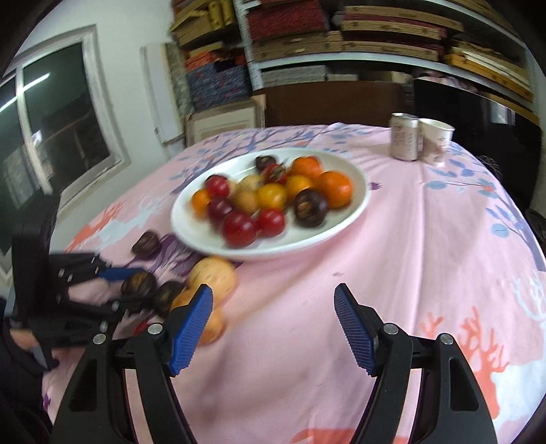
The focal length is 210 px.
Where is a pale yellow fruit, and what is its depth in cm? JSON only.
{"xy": [215, 272], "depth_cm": 17.2}
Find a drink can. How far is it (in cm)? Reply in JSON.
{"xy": [404, 125], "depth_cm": 29.9}
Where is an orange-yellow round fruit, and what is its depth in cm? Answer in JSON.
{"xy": [334, 185], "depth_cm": 22.4}
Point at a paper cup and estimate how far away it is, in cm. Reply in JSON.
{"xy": [436, 134], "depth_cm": 26.7}
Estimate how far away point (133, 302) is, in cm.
15.5
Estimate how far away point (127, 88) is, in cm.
87.9
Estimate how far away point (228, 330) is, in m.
0.16
